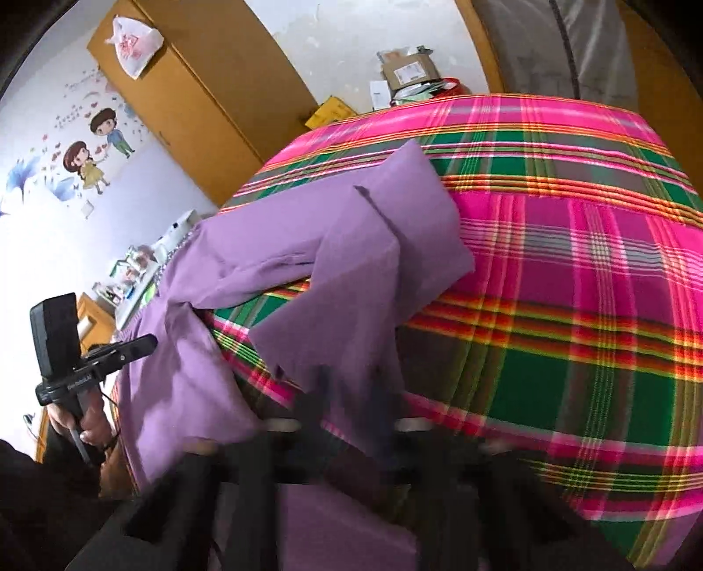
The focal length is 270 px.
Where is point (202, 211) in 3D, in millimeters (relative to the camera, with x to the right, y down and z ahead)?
(-1069, -648, 1672)

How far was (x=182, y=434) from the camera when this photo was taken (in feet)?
0.601

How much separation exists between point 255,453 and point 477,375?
0.362ft

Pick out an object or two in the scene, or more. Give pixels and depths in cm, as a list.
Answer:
- plaid bed cover (571, 246): 13.2 cm

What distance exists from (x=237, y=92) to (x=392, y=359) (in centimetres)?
136.4

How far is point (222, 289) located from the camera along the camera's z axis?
267mm

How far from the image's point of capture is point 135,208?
126.4 cm

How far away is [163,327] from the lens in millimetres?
309

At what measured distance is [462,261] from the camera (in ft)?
0.530

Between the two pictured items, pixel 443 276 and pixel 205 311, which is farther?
pixel 205 311

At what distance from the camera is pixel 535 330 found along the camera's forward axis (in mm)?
122

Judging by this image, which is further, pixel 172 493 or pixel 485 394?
pixel 485 394

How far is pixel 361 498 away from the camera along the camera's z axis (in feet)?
0.376

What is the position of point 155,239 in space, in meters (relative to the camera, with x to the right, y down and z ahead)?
(-1.302, -0.416, 1.427)

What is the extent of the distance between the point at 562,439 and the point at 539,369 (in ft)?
0.130

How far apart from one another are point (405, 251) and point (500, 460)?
13.6cm

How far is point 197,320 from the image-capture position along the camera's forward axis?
0.262m

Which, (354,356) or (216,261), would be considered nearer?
(354,356)
